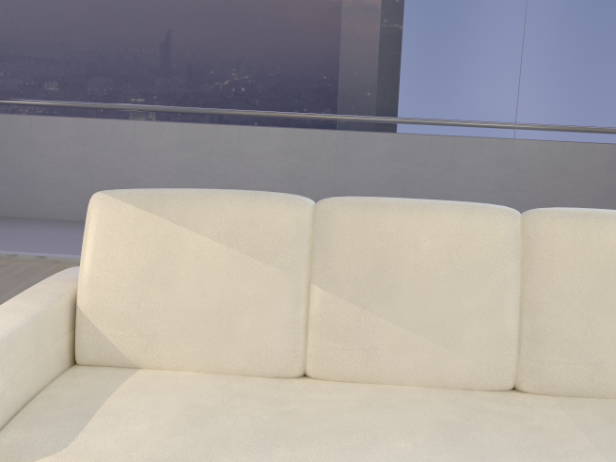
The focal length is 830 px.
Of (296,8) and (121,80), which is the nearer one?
(121,80)

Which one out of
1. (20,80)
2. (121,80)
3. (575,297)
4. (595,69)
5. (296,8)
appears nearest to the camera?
(575,297)

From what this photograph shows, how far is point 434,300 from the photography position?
221 centimetres

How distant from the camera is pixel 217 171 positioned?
597 centimetres

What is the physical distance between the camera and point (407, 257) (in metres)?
2.24

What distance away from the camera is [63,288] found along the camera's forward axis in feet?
7.71

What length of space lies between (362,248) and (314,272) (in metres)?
0.15

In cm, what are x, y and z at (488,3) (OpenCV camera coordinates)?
(98, -123, 453)

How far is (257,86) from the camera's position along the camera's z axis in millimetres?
10554

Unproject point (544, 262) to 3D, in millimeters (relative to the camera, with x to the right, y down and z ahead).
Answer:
(637, 84, 2227)

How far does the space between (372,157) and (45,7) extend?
5.57m

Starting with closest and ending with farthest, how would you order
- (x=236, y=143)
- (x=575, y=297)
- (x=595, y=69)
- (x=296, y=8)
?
(x=575, y=297) → (x=595, y=69) → (x=236, y=143) → (x=296, y=8)

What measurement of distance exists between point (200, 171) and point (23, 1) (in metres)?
4.06

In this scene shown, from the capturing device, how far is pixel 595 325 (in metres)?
2.17

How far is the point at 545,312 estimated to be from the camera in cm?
220

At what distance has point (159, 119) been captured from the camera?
32.4 ft

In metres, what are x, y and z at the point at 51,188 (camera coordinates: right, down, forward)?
(-1.85, -0.30, 6.11)

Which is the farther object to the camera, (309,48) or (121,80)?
(309,48)

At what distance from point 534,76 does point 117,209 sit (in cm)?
296

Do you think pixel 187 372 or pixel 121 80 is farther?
pixel 121 80

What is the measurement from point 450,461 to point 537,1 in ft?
11.0

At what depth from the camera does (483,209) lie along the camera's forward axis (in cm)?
228

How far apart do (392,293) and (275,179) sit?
12.4ft
